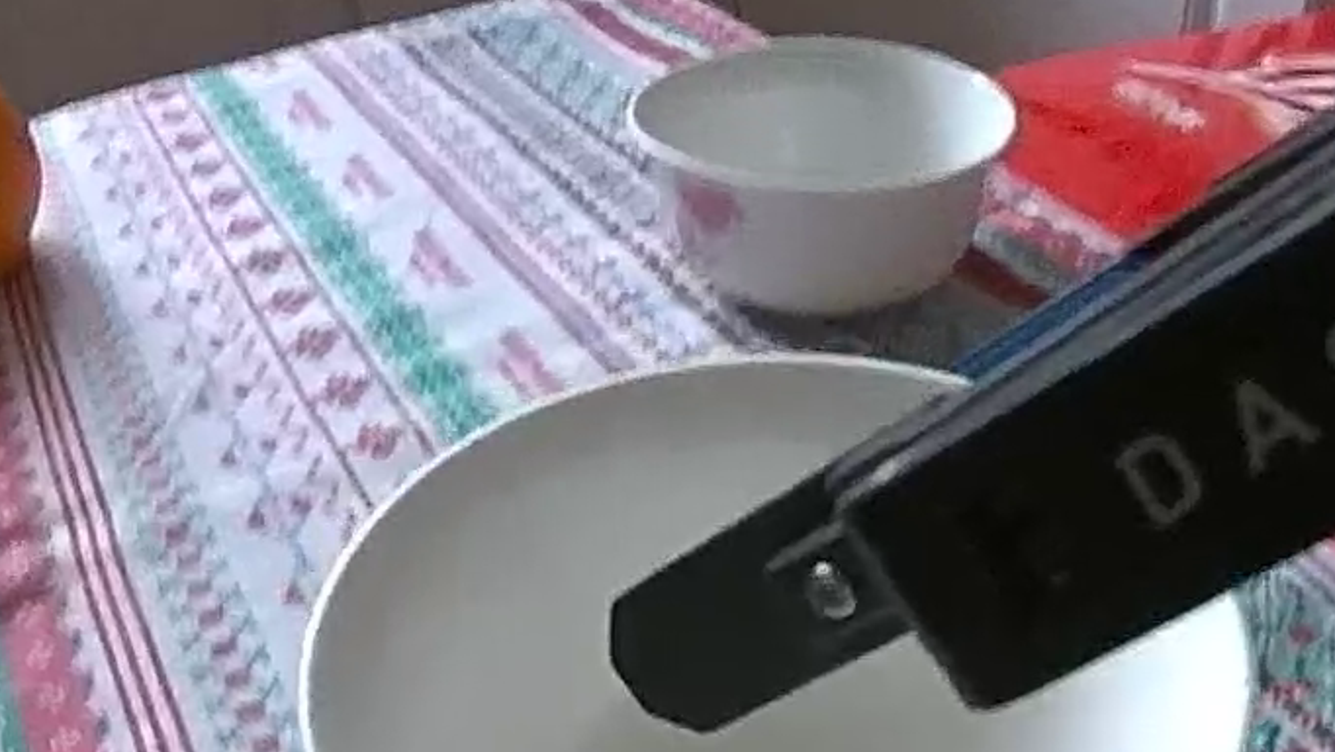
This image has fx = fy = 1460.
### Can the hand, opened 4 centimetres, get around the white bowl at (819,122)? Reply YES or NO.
NO

